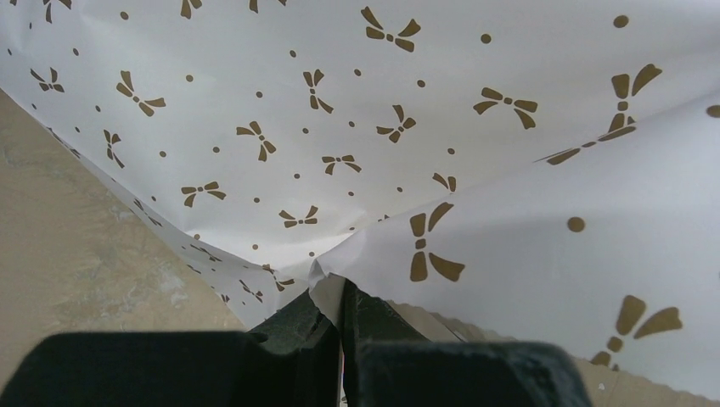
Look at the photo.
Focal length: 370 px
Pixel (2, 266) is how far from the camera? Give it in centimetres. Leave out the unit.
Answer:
26.8
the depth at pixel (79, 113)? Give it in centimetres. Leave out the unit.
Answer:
19.0
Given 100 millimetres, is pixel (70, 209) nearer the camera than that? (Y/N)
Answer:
N
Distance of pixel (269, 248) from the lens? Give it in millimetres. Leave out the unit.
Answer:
177
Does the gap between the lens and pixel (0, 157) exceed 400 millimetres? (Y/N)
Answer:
N
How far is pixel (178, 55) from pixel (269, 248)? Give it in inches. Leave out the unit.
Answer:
4.0
